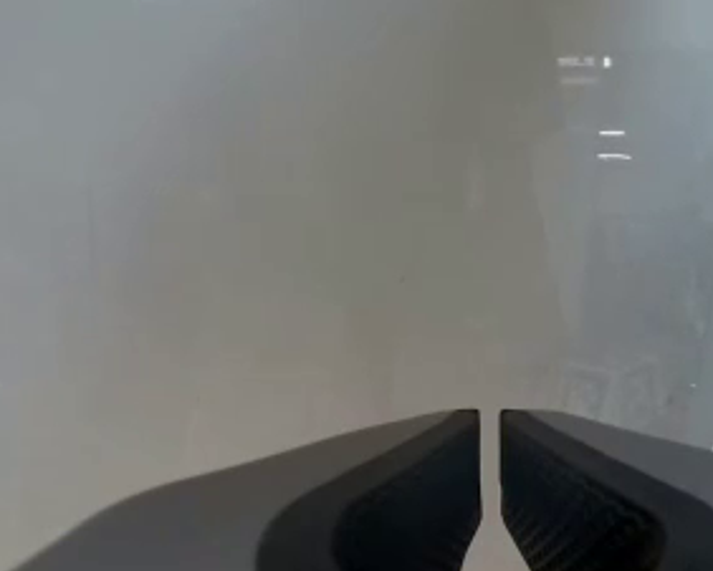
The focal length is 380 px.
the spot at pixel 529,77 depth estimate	14.3 cm.
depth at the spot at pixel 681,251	20.1 cm.
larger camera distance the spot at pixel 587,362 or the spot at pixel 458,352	The spot at pixel 587,362.
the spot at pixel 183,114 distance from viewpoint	11.6 cm.
